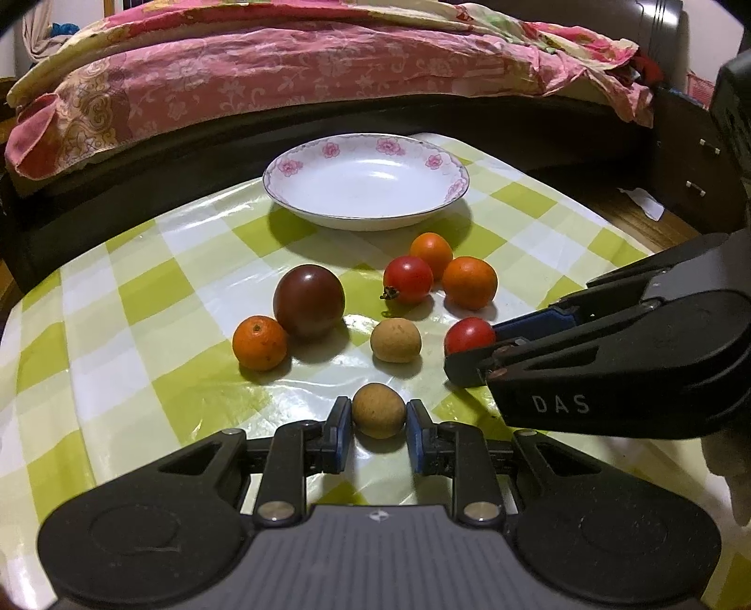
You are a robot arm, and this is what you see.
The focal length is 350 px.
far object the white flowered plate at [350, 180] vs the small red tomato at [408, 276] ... white flowered plate
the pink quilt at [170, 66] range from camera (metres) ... 0.222
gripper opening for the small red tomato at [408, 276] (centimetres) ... 3.0
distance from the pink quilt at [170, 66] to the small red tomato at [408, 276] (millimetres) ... 312
